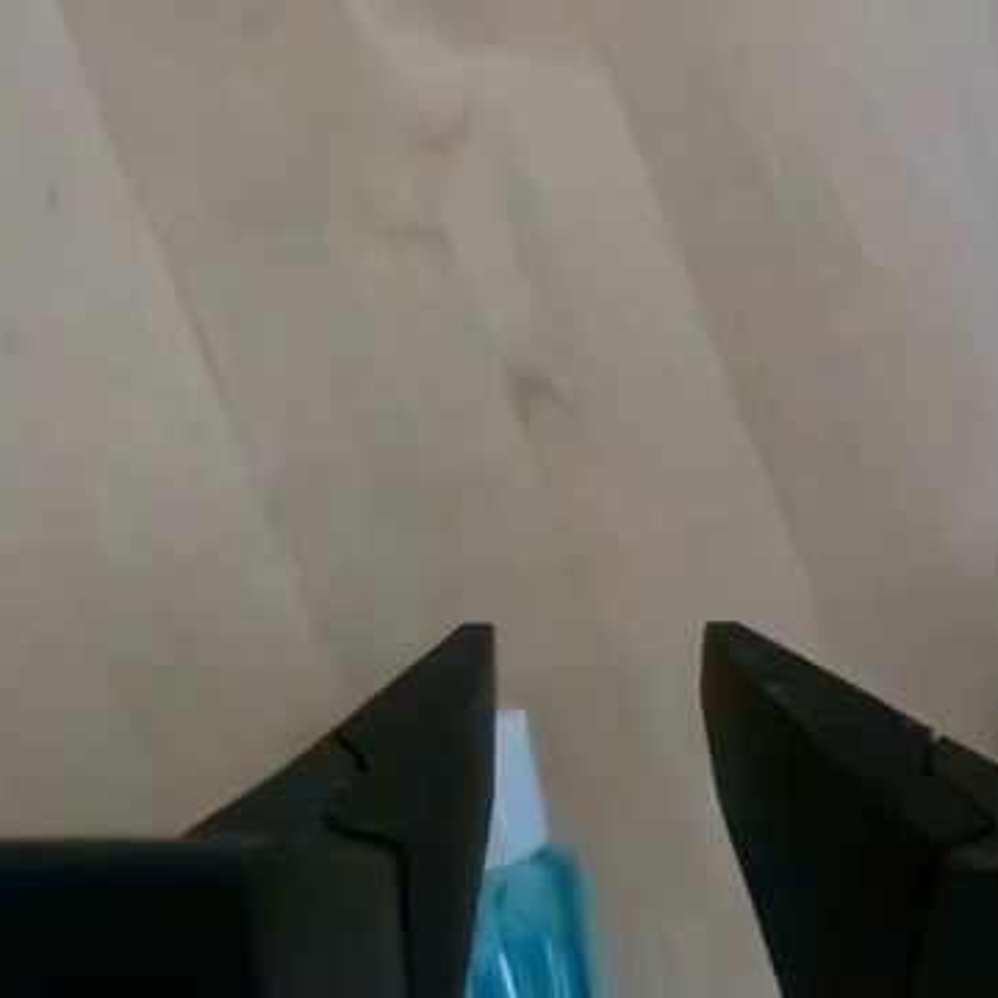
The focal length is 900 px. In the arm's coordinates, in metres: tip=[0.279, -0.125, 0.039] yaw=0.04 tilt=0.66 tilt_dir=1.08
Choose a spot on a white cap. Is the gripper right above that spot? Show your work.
White cap: at (517, 821)
Spot straight below the gripper: (469, 662)
Offset right in the picture ≈ 0.004 m
Offset up in the picture ≈ -0.025 m
Picture right, in the arm's axes = (cos(yaw), sin(yaw)) = (cos(0.04), sin(0.04)) = (0.999, 0.040)
Picture up, in the arm's axes = (-sin(yaw), cos(yaw)) = (-0.040, 0.999)
Move = offset right · picture right + offset up · picture up = 0.004 · (0.999, 0.040) + (-0.025) · (-0.040, 0.999) = (0.005, -0.025) m
Goal = tip + move = (0.279, -0.125) + (0.005, -0.025) = (0.284, -0.150) m
Length of the move = √(0.005² + (-0.025)²) = 0.025 m
Lined up (within 0.02 m)? 0.025 ≥ 0.02, so no
